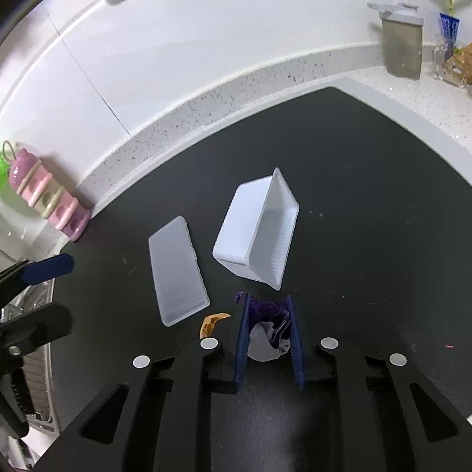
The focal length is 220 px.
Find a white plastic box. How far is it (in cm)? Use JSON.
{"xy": [258, 232], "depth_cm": 14.6}
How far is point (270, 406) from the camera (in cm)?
12.6
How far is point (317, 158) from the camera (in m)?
0.22
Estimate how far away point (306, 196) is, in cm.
20.1
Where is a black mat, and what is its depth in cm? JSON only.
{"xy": [394, 236], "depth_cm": 15.9}
